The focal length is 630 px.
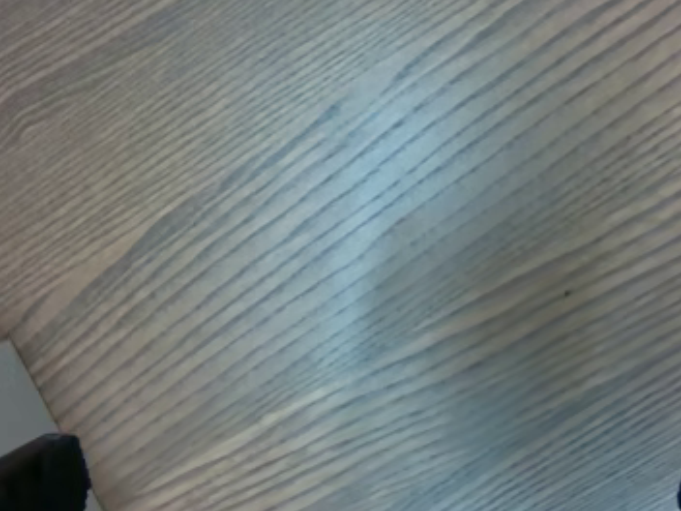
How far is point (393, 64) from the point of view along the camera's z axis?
1.030 ft

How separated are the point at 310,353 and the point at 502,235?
116mm

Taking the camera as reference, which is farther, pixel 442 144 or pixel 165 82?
pixel 165 82

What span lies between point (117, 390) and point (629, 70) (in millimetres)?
314

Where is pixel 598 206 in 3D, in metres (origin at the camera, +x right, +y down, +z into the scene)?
(0.127, -0.024, 0.302)

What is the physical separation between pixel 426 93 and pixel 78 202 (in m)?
0.195

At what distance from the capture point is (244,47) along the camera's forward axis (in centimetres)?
32.6

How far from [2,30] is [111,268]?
0.143m

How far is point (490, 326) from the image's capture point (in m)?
0.315

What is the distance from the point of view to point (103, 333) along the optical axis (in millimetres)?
349

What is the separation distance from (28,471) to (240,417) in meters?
0.262

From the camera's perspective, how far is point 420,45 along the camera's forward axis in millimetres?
311

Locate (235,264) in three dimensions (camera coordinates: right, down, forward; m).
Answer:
(-0.055, 0.004, 0.335)

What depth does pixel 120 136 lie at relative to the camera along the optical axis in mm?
340

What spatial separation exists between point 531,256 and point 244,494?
197 mm

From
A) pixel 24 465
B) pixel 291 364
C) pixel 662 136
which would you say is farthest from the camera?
pixel 291 364

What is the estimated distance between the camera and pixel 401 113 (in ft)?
1.033

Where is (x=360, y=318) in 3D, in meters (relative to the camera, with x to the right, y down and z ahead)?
(0.011, 0.032, 0.325)

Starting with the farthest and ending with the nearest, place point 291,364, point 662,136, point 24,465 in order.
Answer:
point 291,364 > point 662,136 > point 24,465

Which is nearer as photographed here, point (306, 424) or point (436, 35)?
point (436, 35)

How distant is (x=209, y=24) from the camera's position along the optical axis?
0.328 metres

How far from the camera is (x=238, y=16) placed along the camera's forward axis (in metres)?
0.325

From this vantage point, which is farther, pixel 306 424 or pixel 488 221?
pixel 306 424
